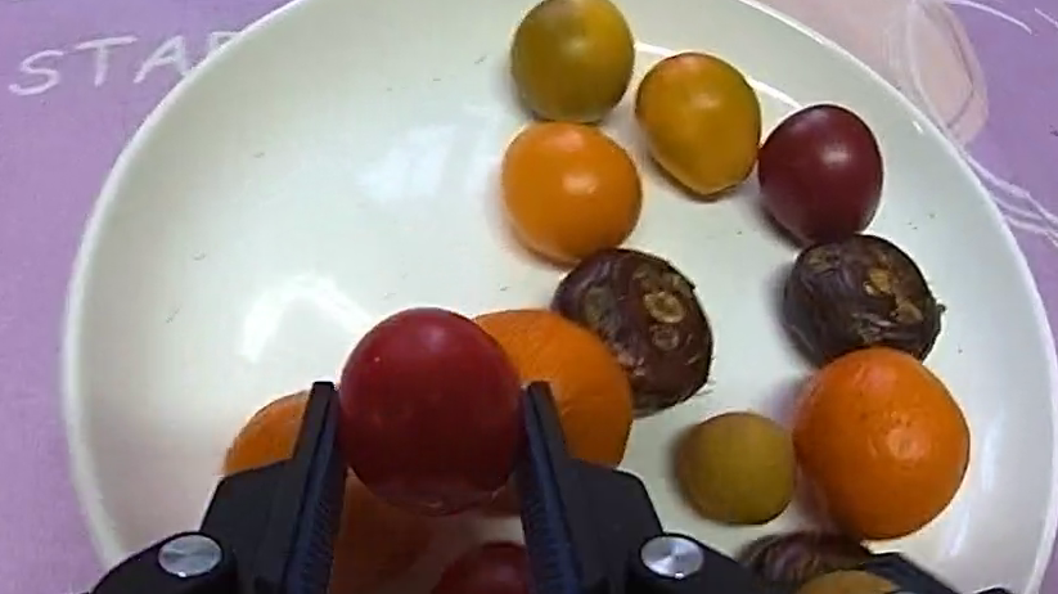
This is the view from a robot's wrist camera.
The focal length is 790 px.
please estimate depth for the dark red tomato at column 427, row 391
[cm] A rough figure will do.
Somewhere near 11 cm.
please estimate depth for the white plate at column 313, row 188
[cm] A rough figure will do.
Somewhere near 22 cm.
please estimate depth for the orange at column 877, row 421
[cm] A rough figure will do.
Somewhere near 14 cm.
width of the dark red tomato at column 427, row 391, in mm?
26 mm
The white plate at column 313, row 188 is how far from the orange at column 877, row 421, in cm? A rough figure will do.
Best guess: 16 cm.
